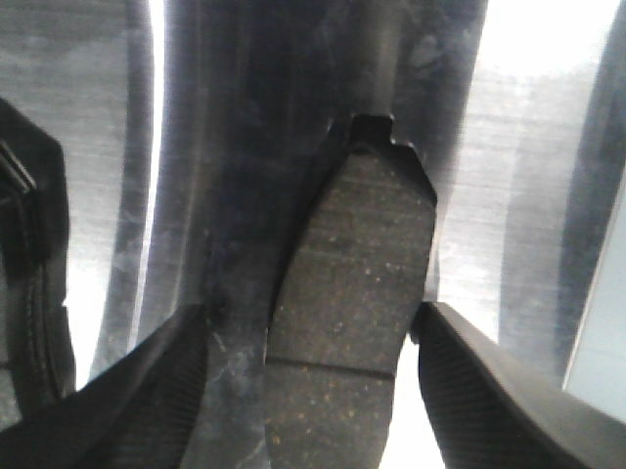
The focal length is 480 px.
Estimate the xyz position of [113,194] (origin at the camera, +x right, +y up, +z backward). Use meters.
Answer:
(-0.055, 0.007, -0.133)

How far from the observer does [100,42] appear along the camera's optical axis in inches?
4.72

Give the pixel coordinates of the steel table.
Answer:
(532, 148)

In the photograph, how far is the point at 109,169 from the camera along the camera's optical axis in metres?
0.130

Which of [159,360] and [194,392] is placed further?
[194,392]

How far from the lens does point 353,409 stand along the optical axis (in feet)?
0.398

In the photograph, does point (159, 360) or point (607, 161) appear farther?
point (607, 161)

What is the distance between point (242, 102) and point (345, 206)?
0.127 ft

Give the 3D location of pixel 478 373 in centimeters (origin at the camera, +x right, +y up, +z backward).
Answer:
(2.9, -2.7, -8.6)

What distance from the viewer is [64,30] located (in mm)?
119

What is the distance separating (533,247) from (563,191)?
0.63 inches

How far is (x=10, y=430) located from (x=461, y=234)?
0.106 metres

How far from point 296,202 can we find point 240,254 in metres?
0.023

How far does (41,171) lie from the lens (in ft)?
0.427

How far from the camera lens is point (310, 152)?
12.8 cm

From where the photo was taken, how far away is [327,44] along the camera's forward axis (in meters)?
0.118

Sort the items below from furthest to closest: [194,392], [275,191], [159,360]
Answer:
[275,191] > [194,392] > [159,360]

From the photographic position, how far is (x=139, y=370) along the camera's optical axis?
0.084 metres
